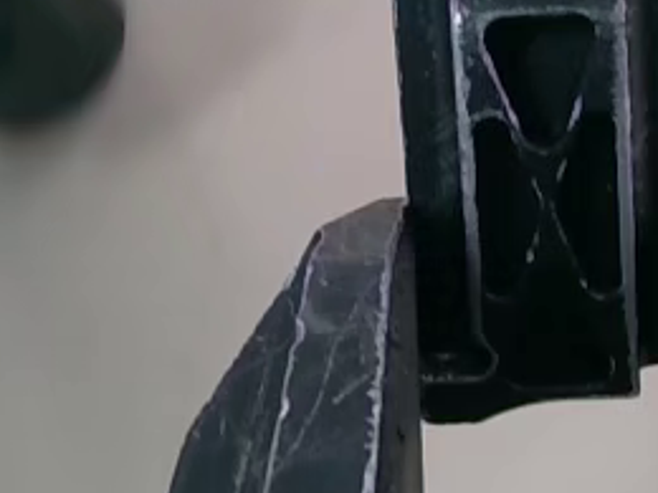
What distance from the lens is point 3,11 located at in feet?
0.544

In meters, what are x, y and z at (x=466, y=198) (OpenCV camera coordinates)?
(0.012, -0.004, 0.084)

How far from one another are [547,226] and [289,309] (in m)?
0.022

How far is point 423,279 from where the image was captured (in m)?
0.088

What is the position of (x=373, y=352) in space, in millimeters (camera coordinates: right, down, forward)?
(3, 7, 70)

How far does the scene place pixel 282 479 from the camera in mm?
64

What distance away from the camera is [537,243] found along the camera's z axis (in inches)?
3.25

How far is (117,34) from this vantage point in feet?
0.677

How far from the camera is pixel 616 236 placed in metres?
0.082

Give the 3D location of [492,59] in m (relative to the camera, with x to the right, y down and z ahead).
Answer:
(0.013, -0.015, 0.079)

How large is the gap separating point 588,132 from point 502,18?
0.038 ft

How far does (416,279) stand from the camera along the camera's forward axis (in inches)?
3.44

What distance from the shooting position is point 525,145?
3.16 inches

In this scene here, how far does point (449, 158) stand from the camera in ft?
0.276
